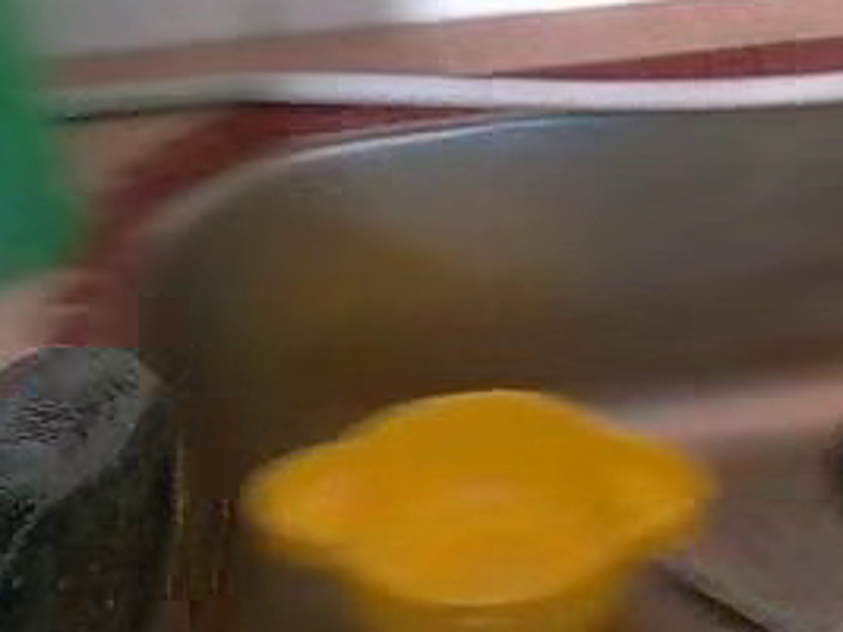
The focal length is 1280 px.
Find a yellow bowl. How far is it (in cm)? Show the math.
Pixel: (478, 519)
Endpoints: (354, 630), (573, 402)
Span in the image = sqrt((573 - 354)^2 + (630 - 402)^2) = 316 px
True span ≈ 10.8 cm
Depth = focal length * true span / span in the image = 1280 * 10.8 / 316 = 43.7 cm
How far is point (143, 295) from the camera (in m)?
0.362
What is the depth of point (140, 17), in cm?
49.0
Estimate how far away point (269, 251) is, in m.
0.423
